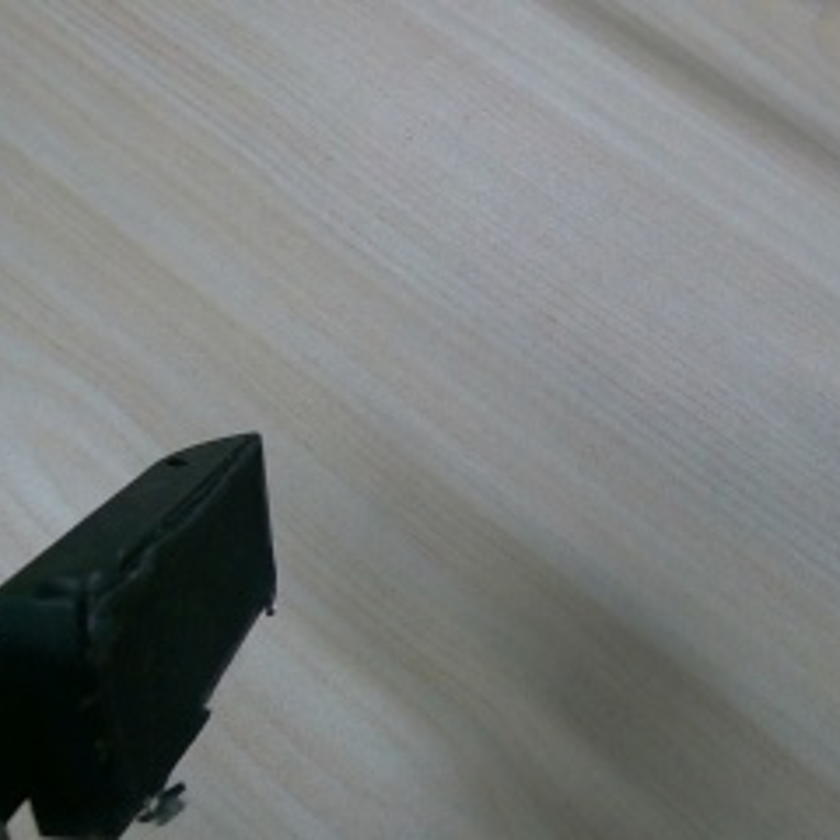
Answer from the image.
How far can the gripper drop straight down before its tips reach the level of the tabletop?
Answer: ~0.040 m
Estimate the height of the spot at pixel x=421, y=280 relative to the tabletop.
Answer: ~0.000 m
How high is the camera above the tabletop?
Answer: ~0.151 m
